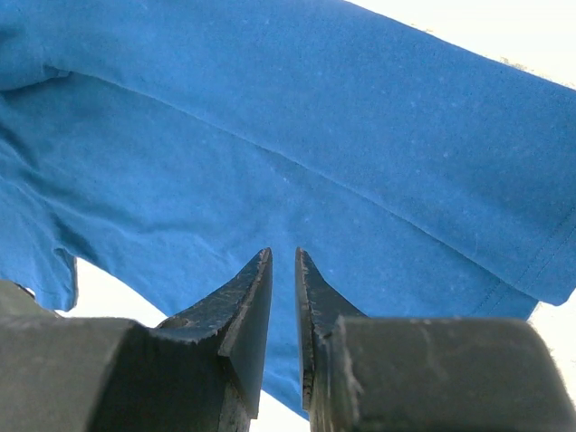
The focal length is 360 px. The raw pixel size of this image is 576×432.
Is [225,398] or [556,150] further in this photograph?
[556,150]

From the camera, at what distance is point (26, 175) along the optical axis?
37.6cm

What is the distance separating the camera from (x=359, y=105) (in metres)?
0.21

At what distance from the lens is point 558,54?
16.5cm

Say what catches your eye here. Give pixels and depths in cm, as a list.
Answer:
- blue cloth (270, 115): 23.6 cm

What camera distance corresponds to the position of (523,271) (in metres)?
0.20

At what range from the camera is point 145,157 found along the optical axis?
0.30 metres

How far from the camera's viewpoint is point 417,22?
0.18 m

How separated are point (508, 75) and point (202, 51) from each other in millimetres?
184

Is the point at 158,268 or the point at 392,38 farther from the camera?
the point at 158,268

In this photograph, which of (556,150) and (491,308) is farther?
(491,308)

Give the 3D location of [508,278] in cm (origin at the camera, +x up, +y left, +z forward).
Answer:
(-3.8, -13.3, 21.1)

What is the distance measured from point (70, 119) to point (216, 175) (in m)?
0.16

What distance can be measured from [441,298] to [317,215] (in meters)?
0.10

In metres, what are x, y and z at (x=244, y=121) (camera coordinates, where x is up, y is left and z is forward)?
(0.065, 0.030, 0.245)

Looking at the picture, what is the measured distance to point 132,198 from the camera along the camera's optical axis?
327 mm

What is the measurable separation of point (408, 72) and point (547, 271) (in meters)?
0.14

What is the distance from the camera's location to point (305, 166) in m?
0.24
